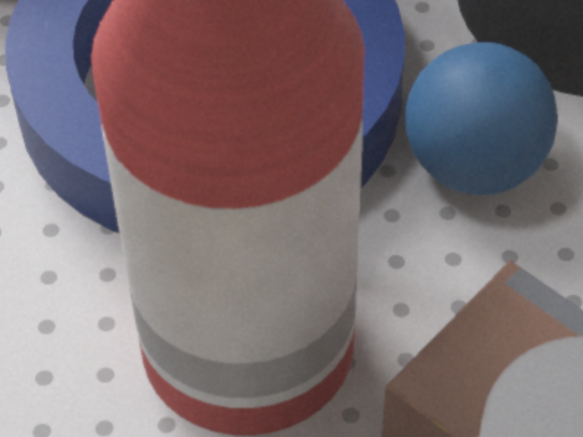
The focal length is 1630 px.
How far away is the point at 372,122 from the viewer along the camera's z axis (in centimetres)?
45.3

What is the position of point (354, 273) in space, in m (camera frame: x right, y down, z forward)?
(0.015, 0.013, 0.400)

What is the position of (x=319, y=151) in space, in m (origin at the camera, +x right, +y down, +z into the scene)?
(0.006, -0.014, 0.338)

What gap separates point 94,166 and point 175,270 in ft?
0.285

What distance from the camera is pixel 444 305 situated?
17.54 inches

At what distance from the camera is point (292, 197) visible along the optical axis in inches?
13.54

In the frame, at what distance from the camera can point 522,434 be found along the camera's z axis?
21.3 cm

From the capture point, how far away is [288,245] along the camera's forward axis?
357 millimetres

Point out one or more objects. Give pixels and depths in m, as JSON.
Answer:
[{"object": "ball", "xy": [480, 118], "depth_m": 0.435}, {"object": "bottle", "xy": [235, 166], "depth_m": 0.330}]

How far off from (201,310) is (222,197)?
45mm

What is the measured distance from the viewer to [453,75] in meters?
0.441

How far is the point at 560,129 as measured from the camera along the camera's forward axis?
1.579 ft

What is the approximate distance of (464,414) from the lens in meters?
0.363
